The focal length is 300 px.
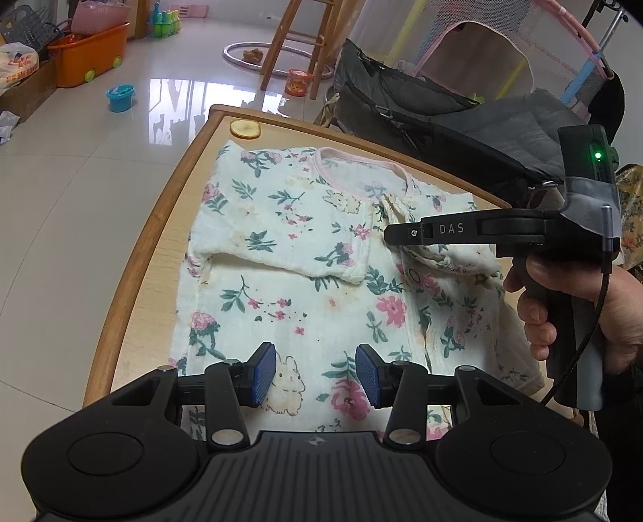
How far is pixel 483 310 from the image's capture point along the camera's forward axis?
0.830 feet

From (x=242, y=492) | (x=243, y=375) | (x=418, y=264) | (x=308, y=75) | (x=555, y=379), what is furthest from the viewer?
(x=308, y=75)

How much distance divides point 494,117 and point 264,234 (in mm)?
997

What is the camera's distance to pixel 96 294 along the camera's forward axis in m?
0.587

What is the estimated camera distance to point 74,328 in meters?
0.524

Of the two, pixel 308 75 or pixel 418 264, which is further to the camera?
pixel 308 75

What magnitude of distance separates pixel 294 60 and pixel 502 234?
2.326 m

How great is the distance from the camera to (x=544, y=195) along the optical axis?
86.3 cm

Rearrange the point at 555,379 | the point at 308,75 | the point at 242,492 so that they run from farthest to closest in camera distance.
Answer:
the point at 308,75, the point at 555,379, the point at 242,492

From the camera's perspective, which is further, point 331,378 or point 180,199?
point 180,199

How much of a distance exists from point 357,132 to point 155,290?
0.505 m

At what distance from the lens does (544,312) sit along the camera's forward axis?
0.158 m

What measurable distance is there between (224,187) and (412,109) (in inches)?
34.94

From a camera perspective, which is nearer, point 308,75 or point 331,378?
point 331,378

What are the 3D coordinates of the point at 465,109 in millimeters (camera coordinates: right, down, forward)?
(516, -588, 833)

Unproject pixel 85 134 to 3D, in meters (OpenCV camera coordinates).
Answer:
(-0.941, -0.584, 0.842)

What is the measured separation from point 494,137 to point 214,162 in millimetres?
918

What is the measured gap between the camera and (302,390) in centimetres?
17.1

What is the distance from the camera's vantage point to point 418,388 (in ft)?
0.272

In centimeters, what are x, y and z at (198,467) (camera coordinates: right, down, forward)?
(-2.5, 3.9, 5.0)

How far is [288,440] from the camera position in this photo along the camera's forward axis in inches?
2.38

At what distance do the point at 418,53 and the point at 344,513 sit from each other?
4.274ft

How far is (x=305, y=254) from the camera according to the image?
0.230 m
